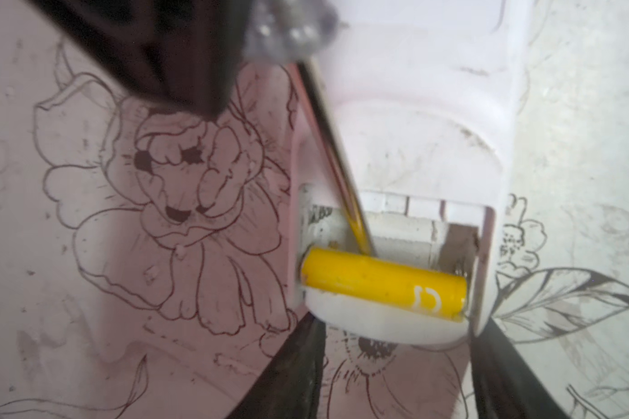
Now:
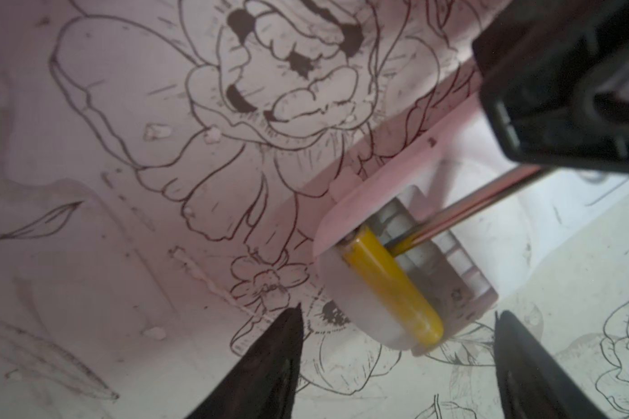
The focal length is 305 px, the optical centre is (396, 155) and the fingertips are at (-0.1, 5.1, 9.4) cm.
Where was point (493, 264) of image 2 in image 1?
[448, 183]
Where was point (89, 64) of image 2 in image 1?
[95, 257]
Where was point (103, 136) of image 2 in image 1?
[128, 299]
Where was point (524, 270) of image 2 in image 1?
[489, 158]
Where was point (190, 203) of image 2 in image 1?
[201, 313]
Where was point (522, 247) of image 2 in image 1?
[460, 139]
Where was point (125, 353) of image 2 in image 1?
out of view
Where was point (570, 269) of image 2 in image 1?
[610, 131]
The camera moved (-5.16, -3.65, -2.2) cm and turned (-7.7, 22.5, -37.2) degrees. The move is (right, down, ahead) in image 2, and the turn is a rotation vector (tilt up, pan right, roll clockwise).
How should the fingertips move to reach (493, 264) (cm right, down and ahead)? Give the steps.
In image 1: (448, 183)
Lens distortion: small
Corrected for the turn = (448, 183) rotated by (7.7, -22.5, 37.2) degrees = (320, 132)
Parallax in x = 320 - 493 = -173 px
Pixels from centre = 320 - 396 = -76 px
Depth = (focal length * move right - pixels from centre * move ahead) / parallax = (305 * (-5.16) - (-76) * (-2.2)) / (-173) = (-1573.8 - 167.2) / (-173) = -1741 / (-173) = 10.1 cm
Right of the camera ≈ 3.2 cm
Down from the camera ≈ 3.4 cm
From the fingertips = (right, down, depth) - fingertips = (3.2, 3.4, 10.1) - (-0.1, 5.1, 9.4) = (3.3, -1.7, 0.7) cm
If I closed now, would that point be between the fingertips? maybe
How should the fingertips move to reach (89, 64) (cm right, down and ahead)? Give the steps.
In image 1: (95, 257)
Lens distortion: small
Corrected for the turn = (95, 257) rotated by (7.7, -22.5, 37.2) degrees = (-319, -153)
Parallax in x = -319 - 89 = -408 px
Pixels from centre = -319 - 396 = -715 px
Depth = (focal length * move right - pixels from centre * move ahead) / parallax = (305 * (-5.16) - (-715) * (-2.2)) / (-408) = (-1573.8 - 1573) / (-408) = -3146.8 / (-408) = 7.7 cm
Right of the camera = (x - centre x) * depth / focal length = (89 - 396) * 7.7 / 305 = -7.8 cm
Down from the camera = (y - centre y) * depth / focal length = (64 - 155) * 7.7 / 305 = -2.3 cm
From the fingertips = (right, down, depth) - fingertips = (-7.8, -2.3, 7.7) - (-0.1, 5.1, 9.4) = (-7.7, -7.4, -1.7) cm
If I closed now, would that point be between the fingertips? no
